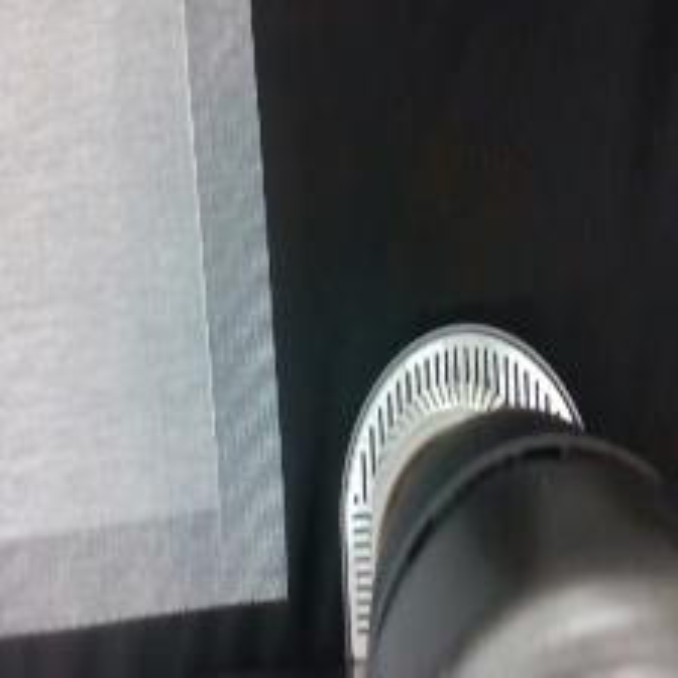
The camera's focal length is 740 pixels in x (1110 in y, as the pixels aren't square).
For this image, determine the depth of pixel x=419, y=295.
A. 97 centimeters
B. 22 centimeters
C. 46 centimeters

C

For this image, determine the depth of pixel x=122, y=346.
A. 77 centimeters
B. 47 centimeters
C. 18 centimeters
D. 29 centimeters

B

For this image, determine the depth of pixel x=164, y=364.
A. 101 centimeters
B. 47 centimeters

B

